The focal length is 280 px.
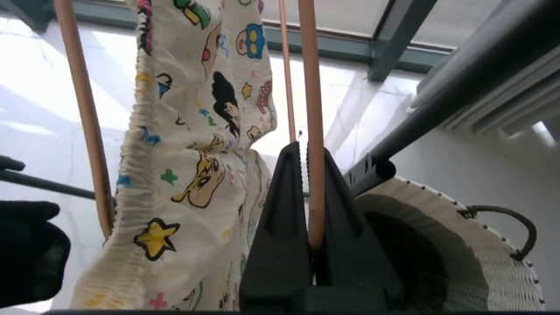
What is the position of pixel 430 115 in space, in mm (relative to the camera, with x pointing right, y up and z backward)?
(125, 32, -231)

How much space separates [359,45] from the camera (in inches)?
43.14

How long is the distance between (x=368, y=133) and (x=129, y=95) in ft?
2.96

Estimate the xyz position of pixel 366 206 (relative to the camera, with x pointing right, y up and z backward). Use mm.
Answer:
(255, -148, -820)

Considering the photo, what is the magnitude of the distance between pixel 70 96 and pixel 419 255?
1326 millimetres

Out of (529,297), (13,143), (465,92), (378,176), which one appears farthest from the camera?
(13,143)

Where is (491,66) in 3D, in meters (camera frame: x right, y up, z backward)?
(0.125, 0.052, -0.164)

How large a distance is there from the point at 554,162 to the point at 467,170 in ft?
1.16

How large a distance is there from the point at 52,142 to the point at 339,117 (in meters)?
1.00

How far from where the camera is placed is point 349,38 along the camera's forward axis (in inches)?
43.49

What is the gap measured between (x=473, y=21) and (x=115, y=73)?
1.31 meters

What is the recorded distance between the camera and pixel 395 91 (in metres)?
1.12

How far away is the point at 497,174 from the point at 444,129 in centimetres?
25.0

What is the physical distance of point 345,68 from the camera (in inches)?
43.43

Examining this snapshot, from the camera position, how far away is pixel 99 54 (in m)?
1.08

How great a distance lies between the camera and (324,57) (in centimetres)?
112.8

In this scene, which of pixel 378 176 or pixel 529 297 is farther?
pixel 529 297

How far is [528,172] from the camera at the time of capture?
105.5cm

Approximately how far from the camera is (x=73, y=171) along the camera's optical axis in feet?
3.09

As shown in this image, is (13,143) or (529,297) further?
(13,143)

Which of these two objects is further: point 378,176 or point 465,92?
point 378,176

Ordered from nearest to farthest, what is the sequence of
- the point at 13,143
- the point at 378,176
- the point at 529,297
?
the point at 378,176 < the point at 529,297 < the point at 13,143

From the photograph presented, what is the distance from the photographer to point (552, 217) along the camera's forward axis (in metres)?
1.02
